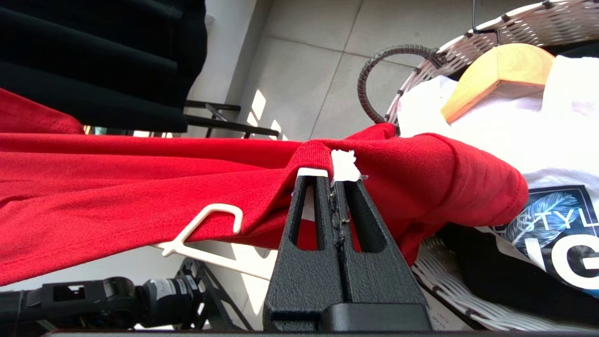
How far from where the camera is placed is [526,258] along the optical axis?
1.064ft

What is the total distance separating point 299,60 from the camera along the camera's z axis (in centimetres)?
125.3

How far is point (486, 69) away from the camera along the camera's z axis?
1.190 feet

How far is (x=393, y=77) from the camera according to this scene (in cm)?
92.9

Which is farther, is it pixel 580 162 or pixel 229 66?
pixel 229 66

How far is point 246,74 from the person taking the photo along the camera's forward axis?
1553 millimetres

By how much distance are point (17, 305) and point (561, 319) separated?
2.212 ft

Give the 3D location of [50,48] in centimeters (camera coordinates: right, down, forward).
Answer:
(-40.4, -19.4, 48.2)

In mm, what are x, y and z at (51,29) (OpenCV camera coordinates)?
(-391, -219, 469)

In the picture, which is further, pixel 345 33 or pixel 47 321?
pixel 345 33

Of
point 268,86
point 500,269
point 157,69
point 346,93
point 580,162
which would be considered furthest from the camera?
point 268,86

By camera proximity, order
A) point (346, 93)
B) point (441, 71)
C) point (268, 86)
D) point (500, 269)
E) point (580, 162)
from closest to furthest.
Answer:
point (580, 162), point (500, 269), point (441, 71), point (346, 93), point (268, 86)

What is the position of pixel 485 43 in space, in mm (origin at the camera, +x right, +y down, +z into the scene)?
(235, -163, 389)

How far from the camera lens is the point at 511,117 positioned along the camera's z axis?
0.351m

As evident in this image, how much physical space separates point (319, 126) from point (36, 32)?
79.9 centimetres

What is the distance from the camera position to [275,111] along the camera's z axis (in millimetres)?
1330

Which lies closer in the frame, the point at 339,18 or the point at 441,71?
the point at 441,71

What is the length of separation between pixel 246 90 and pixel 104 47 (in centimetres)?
106.1

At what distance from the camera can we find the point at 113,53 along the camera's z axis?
1.709 ft

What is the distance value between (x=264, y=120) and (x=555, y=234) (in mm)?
1208

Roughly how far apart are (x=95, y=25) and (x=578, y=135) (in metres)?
0.687

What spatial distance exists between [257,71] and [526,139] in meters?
1.340

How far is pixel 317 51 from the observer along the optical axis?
1.176 m
